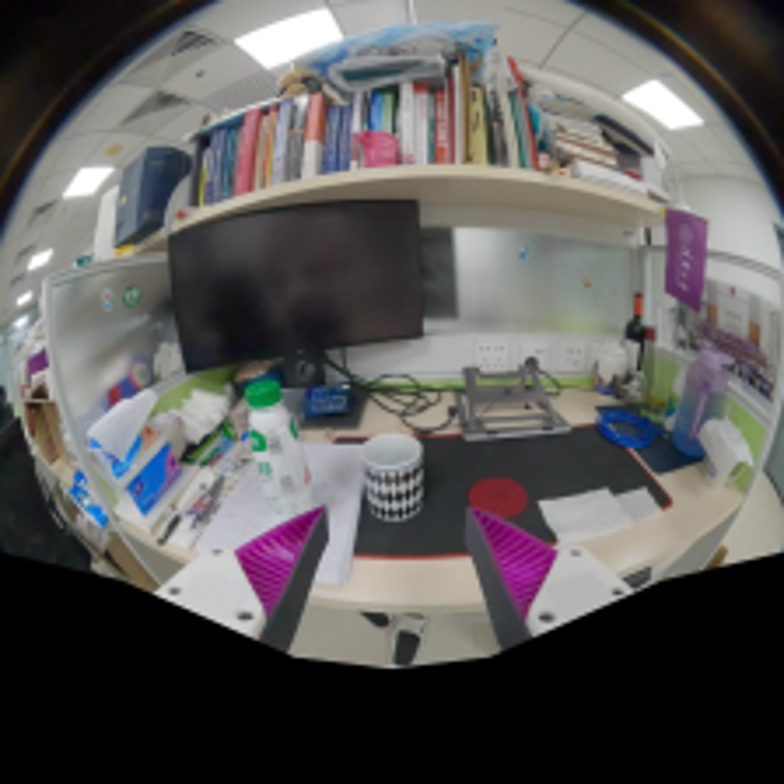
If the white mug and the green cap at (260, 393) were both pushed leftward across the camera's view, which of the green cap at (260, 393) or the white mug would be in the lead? the green cap
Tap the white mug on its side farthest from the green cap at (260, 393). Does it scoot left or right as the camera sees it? left
